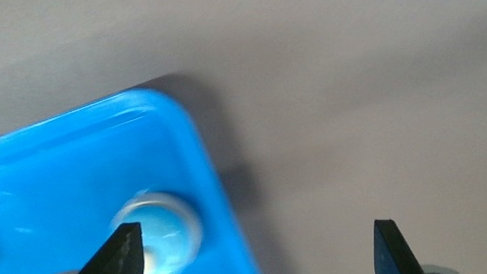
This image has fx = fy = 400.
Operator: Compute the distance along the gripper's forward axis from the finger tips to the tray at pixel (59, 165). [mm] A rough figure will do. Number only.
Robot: 133
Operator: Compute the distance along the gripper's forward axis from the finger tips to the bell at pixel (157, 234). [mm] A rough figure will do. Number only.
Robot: 102
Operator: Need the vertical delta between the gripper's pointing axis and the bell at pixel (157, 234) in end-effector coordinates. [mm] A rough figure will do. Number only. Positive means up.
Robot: -56
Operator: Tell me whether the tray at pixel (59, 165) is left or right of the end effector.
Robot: left
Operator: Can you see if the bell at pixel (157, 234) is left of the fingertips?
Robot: yes
